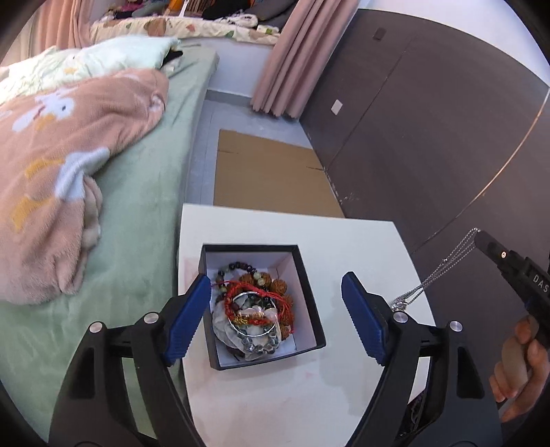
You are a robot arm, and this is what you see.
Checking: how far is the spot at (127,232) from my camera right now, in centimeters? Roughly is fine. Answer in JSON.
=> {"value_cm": 23}
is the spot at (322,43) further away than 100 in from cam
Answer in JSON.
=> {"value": false}
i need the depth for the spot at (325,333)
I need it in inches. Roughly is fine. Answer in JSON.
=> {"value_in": 10}
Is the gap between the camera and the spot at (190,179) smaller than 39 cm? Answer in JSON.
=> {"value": false}
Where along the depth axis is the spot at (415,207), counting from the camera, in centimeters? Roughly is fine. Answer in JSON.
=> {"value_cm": 73}
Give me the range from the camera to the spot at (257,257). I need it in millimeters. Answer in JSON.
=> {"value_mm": 232}
